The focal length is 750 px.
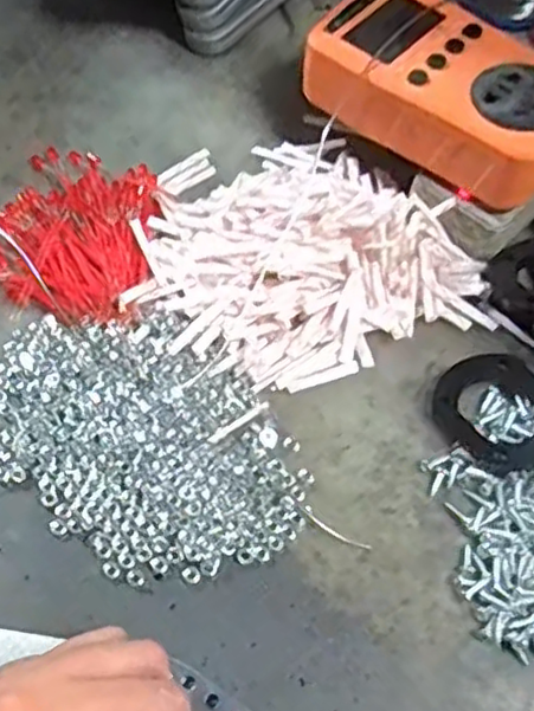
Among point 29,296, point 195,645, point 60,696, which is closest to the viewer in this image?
point 60,696

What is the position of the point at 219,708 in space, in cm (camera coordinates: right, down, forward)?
(-1.6, 12.5, 25.1)

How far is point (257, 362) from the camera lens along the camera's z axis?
35.2 cm

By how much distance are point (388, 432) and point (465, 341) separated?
60 millimetres

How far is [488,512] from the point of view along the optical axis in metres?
0.324

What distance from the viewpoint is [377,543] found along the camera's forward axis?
0.318 m

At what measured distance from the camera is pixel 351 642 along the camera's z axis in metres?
0.294

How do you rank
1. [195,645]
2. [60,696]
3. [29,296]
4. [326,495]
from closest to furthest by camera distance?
[60,696] → [195,645] → [326,495] → [29,296]

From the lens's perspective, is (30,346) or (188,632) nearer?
(188,632)

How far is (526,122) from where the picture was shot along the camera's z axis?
1.162 ft

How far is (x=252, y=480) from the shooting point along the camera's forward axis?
323mm

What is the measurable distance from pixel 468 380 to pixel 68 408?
0.184 meters

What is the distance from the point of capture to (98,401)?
33.8 cm

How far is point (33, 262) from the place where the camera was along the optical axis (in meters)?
0.372

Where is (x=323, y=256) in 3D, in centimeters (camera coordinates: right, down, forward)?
(2.6, -4.4, 37.2)

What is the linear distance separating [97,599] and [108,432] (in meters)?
0.075

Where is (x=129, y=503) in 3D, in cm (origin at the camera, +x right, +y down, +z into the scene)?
(-5.9, 6.4, 31.5)

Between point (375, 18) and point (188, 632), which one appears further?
point (375, 18)

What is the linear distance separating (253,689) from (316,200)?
22.3cm

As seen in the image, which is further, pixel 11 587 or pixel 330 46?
pixel 330 46

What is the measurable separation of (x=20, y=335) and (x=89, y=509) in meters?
0.096

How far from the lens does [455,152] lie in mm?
362

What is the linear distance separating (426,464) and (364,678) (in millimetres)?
98
